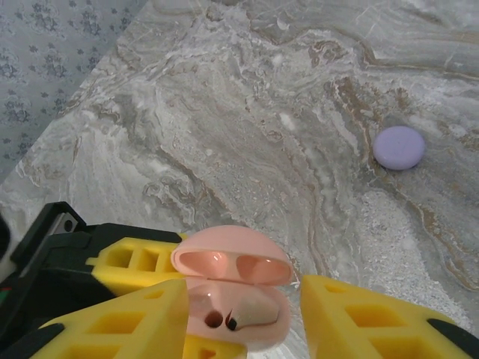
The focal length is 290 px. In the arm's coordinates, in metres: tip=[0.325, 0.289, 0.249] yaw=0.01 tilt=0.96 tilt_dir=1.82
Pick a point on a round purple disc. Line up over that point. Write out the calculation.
Round purple disc: at (399, 147)
Where the gripper would land: (260, 295)
Error right in the picture ~ 0.105 m
Error up in the picture ~ 0.154 m
Picture right, in the arm's axes = (cos(yaw), sin(yaw)) = (cos(0.01), sin(0.01)) = (1.000, 0.010)
Picture up, in the arm's axes = (-sin(yaw), cos(yaw)) = (-0.010, 1.000)
Move = error right * picture right + error up * picture up = 0.105 * (1.000, 0.010) + 0.154 * (-0.010, 1.000) = (0.103, 0.155) m
New position = tip + move = (0.325, 0.289) + (0.103, 0.155) = (0.428, 0.444) m
Length of the move = sqrt(0.103**2 + 0.155**2) = 0.186 m
Lined up already (within 0.02 m)? 0.186 >= 0.02, so no
